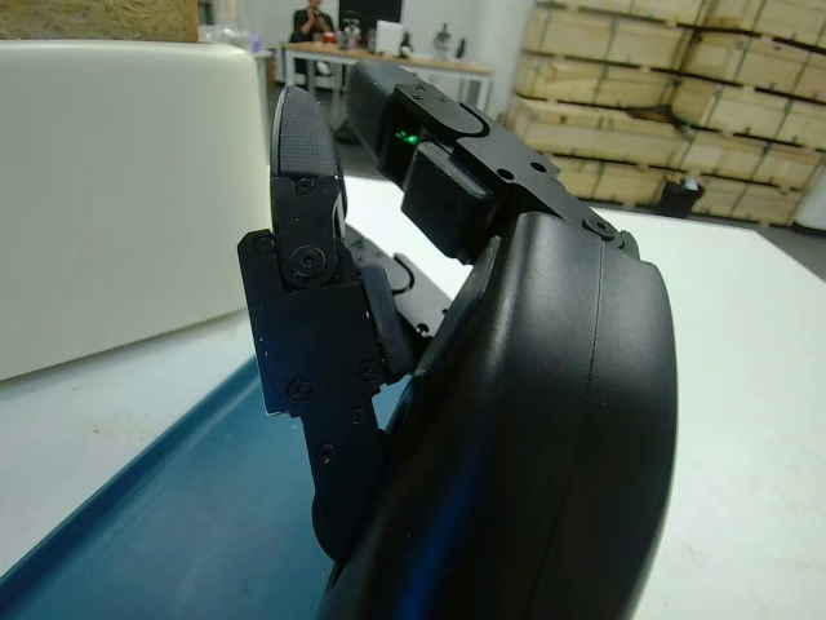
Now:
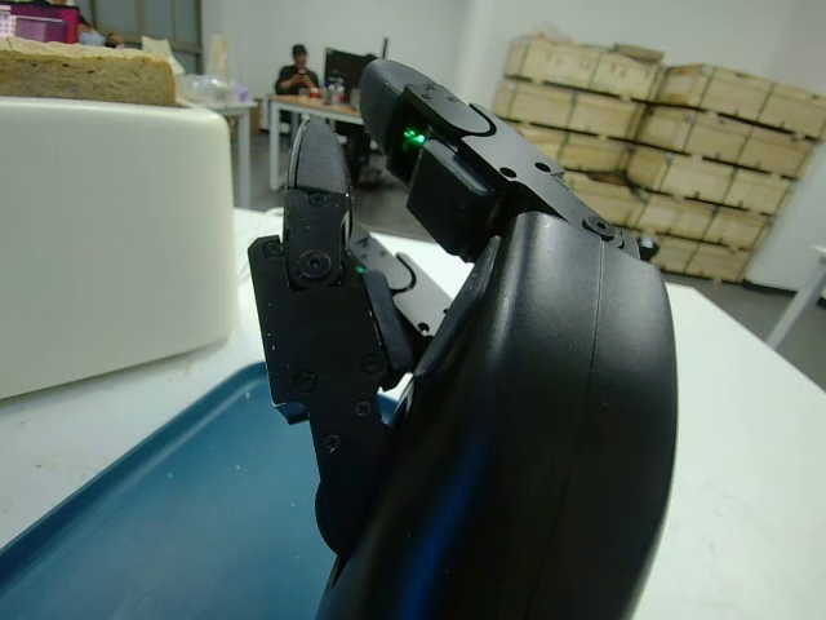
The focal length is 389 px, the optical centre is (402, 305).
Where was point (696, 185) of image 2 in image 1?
[747, 119]
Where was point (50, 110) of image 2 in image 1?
[68, 51]
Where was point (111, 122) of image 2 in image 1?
[133, 61]
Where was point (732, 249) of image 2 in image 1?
[783, 190]
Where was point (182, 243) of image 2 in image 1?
[218, 198]
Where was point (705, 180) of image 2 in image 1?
[757, 113]
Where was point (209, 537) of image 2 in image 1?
[273, 500]
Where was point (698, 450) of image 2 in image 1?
[772, 404]
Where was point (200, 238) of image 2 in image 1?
[236, 191]
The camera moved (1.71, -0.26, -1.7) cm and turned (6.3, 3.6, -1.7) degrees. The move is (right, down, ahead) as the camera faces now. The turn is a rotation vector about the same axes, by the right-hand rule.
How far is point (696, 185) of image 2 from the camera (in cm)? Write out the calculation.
Same point in image 1: (747, 119)
Lens distortion: too large to triangulate
Depth: about 207.7 cm
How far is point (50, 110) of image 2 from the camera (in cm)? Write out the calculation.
Same point in image 1: (68, 51)
Lens distortion: too large to triangulate
Depth: about 17.8 cm
